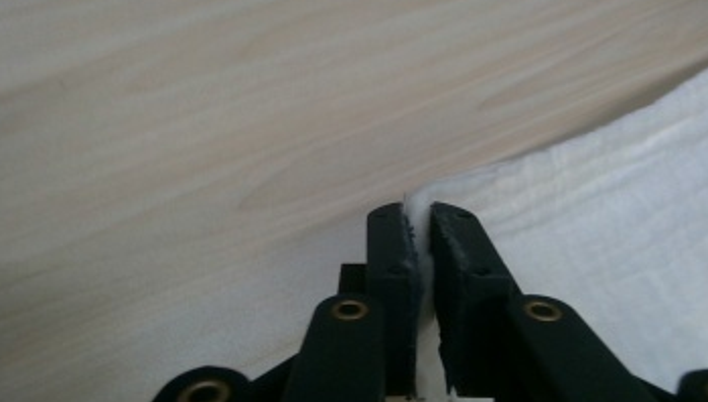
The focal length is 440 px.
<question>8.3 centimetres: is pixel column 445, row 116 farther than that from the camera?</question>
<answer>Yes.</answer>
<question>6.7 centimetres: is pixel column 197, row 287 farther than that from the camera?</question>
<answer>Yes.</answer>
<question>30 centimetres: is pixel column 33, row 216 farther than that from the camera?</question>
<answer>No.</answer>
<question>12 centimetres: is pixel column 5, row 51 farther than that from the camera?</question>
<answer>Yes.</answer>
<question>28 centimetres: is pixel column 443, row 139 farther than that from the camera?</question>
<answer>No.</answer>
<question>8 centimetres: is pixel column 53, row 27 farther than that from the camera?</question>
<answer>Yes.</answer>
